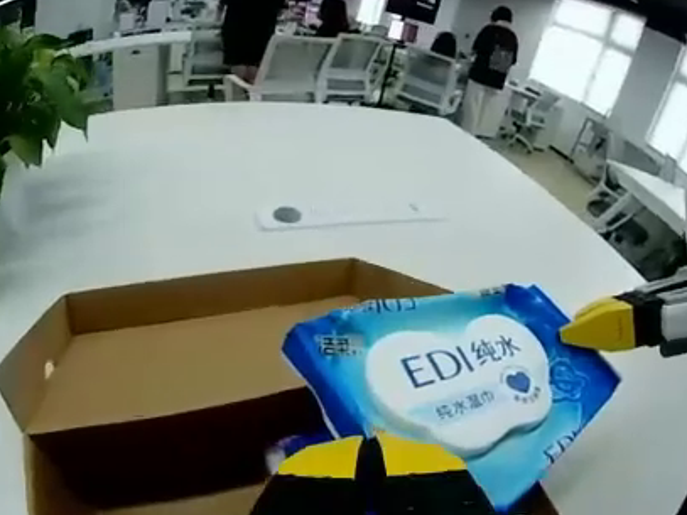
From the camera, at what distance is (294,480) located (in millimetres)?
75

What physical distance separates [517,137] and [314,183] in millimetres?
4430

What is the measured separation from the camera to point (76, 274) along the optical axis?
0.34 meters

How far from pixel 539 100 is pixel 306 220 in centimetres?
459.5

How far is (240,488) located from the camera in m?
0.21

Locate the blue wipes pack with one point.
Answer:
(453, 384)

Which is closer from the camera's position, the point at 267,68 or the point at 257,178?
the point at 257,178

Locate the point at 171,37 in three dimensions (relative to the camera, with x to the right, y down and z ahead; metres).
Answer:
(-1.499, -1.876, 2.367)

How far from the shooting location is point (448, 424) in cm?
13.4

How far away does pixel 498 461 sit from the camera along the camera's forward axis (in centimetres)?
12.6

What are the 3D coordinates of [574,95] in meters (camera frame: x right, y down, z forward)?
(3.271, -2.424, 3.990)

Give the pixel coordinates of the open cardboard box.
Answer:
(142, 384)

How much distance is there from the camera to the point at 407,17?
10.130 ft

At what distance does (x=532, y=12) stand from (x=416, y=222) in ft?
20.21

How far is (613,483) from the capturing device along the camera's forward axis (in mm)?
232

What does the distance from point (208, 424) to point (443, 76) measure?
3219 mm

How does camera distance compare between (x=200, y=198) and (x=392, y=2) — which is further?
(x=392, y=2)

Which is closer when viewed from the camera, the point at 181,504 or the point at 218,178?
the point at 181,504

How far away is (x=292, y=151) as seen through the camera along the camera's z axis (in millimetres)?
675
